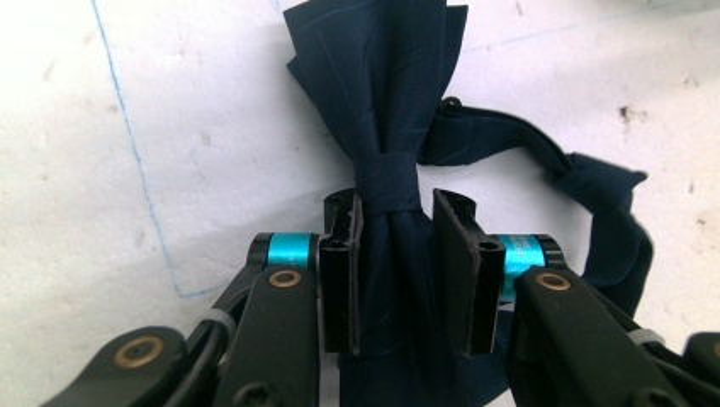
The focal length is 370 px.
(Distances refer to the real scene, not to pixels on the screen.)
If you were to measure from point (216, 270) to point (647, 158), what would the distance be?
6.33 inches

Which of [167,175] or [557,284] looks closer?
[557,284]

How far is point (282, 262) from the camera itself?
77 mm

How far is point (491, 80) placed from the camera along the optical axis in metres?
0.134

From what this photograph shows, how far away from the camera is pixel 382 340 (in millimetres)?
81

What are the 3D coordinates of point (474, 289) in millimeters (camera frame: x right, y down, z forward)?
(22, 16, 70)

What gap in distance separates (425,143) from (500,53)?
6.7 cm

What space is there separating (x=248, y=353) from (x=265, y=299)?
0.040ft

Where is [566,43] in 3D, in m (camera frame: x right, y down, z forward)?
(0.081, -0.063, 0.144)

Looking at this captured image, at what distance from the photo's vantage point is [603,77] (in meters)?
0.145

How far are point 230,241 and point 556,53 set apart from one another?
138 mm

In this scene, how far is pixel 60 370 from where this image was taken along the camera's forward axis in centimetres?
9.4

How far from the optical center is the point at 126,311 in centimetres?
9.9

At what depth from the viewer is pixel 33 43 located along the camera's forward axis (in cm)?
10.7

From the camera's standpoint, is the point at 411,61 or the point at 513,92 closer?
the point at 411,61

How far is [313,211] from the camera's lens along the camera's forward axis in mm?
113

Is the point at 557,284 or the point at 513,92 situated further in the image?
the point at 513,92
